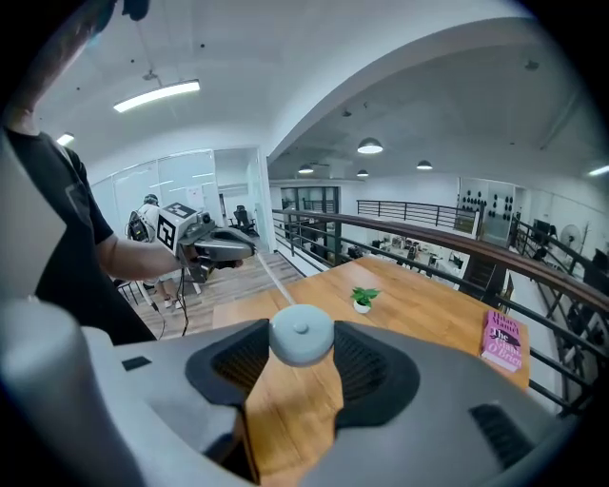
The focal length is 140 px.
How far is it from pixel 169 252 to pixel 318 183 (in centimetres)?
669.0

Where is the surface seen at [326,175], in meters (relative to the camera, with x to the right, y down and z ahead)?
(0.898, -2.875, 5.179)

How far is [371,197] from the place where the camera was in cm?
670.2

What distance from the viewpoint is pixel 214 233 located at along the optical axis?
0.261 metres

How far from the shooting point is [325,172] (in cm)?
509.5

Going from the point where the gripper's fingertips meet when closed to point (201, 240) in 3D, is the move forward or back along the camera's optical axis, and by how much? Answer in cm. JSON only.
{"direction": "forward", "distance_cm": 12.0}

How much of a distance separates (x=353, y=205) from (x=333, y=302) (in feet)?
24.566

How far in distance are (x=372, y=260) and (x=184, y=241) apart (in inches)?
37.31

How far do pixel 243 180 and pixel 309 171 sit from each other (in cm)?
245.0

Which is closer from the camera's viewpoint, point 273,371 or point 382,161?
point 273,371

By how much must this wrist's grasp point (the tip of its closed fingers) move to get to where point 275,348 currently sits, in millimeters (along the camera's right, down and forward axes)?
(-13, 18, -16)

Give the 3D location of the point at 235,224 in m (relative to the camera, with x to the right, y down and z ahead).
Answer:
(-2.588, -0.937, 5.131)

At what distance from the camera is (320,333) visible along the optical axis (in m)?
0.094

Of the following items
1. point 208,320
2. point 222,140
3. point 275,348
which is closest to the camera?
point 275,348

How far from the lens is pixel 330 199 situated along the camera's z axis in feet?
22.539

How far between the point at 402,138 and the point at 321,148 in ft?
10.102

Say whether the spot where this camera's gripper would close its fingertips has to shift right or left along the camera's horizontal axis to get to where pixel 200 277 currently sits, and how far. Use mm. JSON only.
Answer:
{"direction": "left", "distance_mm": 211}

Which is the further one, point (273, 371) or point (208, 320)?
point (208, 320)

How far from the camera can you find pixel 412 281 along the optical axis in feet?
2.056

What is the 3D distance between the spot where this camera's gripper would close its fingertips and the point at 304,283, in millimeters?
616

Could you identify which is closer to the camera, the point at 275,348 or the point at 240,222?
the point at 275,348

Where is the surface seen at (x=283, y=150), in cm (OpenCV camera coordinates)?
(-38.1, -183.4, 234.9)

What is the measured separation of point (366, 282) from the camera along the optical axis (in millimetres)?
674

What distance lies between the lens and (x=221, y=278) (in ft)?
7.756

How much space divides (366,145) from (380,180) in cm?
469.8

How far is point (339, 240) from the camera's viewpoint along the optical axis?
4.808 ft

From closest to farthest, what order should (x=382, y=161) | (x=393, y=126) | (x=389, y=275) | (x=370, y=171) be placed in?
(x=389, y=275) → (x=393, y=126) → (x=382, y=161) → (x=370, y=171)
